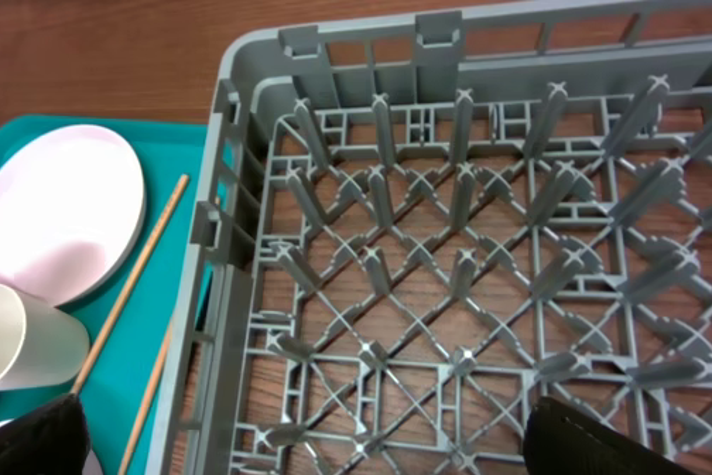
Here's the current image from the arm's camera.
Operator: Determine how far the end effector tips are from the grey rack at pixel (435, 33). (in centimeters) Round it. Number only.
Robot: 30
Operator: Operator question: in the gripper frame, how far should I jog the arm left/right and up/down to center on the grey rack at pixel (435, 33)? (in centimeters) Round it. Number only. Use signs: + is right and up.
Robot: [9, 8]
